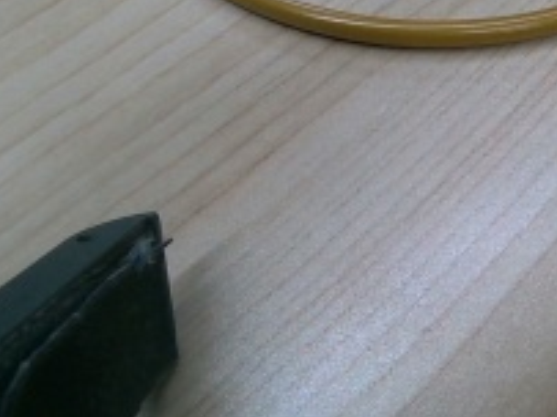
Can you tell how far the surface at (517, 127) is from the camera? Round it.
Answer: Maybe 4 inches.
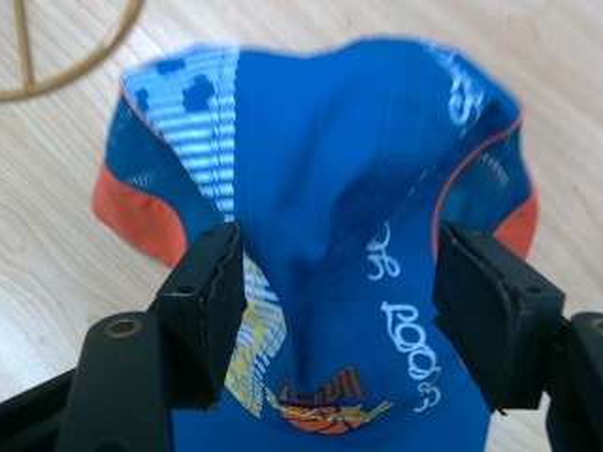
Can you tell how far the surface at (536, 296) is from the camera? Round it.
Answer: Maybe 3 inches.
